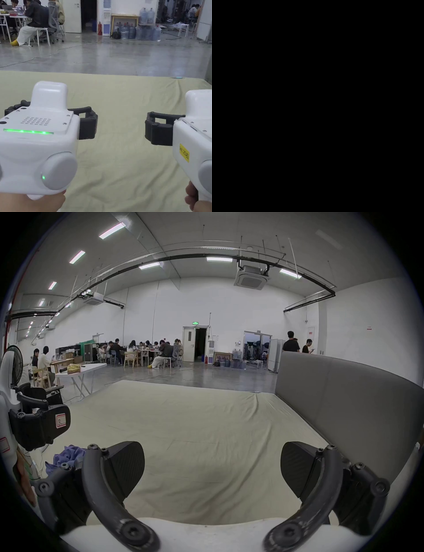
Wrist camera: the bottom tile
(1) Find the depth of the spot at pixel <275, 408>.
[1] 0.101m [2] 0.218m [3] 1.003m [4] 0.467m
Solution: 3
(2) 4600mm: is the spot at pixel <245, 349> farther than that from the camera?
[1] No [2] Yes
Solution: 2
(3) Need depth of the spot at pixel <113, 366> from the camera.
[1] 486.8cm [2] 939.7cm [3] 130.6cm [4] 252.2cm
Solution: 1
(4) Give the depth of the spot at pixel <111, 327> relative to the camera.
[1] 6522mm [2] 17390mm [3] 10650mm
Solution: 1
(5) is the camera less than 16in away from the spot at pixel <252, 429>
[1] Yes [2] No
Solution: 2
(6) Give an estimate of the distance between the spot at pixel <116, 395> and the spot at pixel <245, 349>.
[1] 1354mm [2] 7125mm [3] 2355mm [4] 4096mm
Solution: 2
